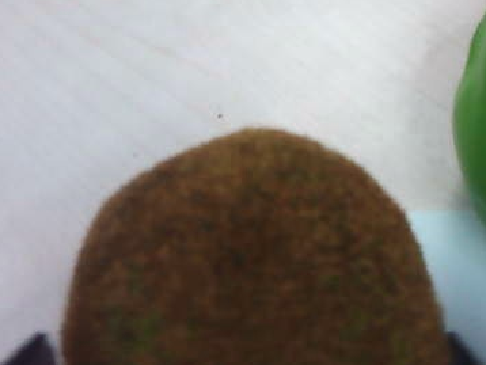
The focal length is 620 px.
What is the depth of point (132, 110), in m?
0.161
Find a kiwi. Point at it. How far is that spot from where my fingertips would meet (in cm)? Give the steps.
Where the fingertips would meet: at (246, 340), depth: about 9.6 cm
Kiwi: at (251, 288), depth: about 8.1 cm
Ahead = object depth - fingertip depth = 8.1 - 9.6 = -1.5 cm
Right of the fingertips: about 0.2 cm
Down from the fingertips: about -1.2 cm
Distance = sqrt(ahead^2 + right^2 + down^2) = sqrt((-1.5)^2 + 0.2^2 + (-1.2)^2) = 1.9 cm
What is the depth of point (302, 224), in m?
0.085
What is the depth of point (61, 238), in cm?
13.6
